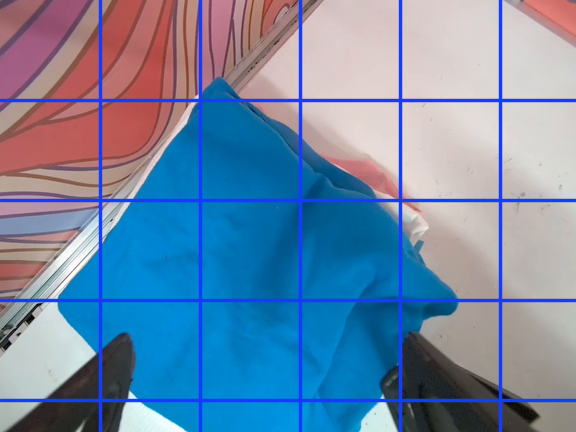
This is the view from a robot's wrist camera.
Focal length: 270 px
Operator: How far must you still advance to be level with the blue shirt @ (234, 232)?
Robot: The approach depth from the fingertips to the blue shirt @ (234, 232) is about 116 millimetres.
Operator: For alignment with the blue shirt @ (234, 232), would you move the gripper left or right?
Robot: Relative to the end effector, the blue shirt @ (234, 232) falls on the left.
